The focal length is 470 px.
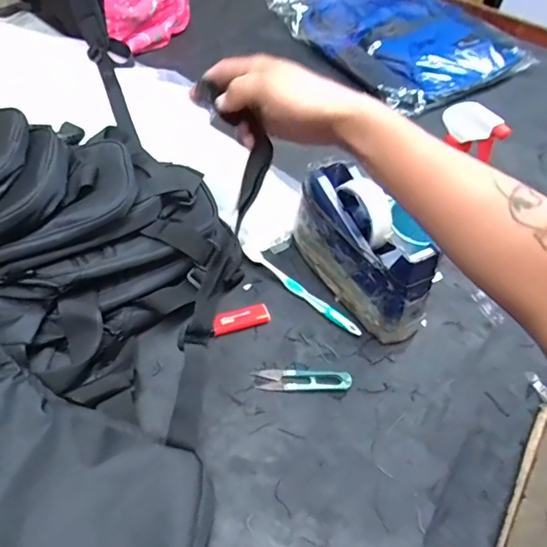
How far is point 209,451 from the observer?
451 millimetres

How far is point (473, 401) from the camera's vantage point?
1.665ft

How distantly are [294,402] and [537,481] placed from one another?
3.499 feet

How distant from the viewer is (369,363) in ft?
1.733

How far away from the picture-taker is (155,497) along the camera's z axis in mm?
359

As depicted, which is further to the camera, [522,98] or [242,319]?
[522,98]

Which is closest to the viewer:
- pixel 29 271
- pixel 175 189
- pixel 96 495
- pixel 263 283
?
pixel 96 495

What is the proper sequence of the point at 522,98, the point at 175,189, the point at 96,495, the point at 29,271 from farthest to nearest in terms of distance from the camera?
the point at 522,98
the point at 175,189
the point at 29,271
the point at 96,495

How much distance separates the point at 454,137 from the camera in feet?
1.832

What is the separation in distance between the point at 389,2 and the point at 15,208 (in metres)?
0.976

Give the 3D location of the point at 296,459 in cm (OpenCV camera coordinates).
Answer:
(2.2, 17.8, 45.3)

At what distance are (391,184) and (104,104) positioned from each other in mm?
519

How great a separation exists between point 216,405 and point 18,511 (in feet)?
0.635

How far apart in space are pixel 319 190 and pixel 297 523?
13.68 inches

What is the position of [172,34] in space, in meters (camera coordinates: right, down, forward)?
(-0.210, -0.495, 0.983)

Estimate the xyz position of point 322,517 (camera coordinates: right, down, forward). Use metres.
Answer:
(0.043, 0.217, 0.421)

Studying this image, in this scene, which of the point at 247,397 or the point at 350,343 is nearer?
the point at 247,397

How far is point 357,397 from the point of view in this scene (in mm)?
502

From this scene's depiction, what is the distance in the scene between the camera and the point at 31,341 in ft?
1.490

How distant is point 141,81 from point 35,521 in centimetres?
63.8

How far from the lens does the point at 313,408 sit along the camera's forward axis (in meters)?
0.487

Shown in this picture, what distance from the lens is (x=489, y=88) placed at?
97.4 centimetres
